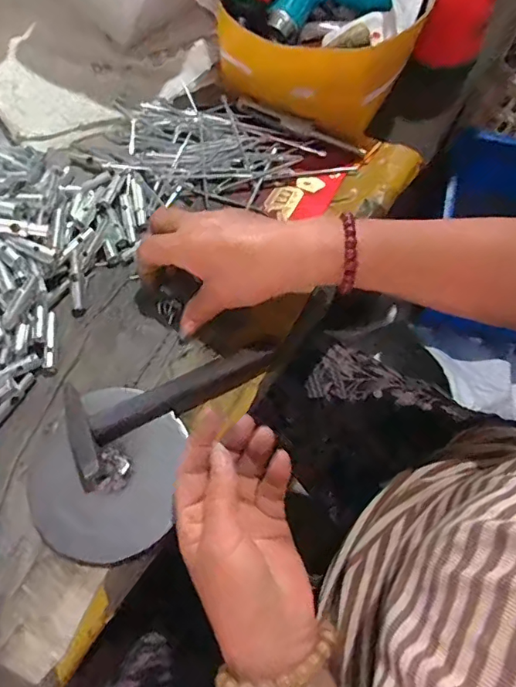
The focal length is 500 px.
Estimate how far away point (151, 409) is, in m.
0.376
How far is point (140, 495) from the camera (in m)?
0.380
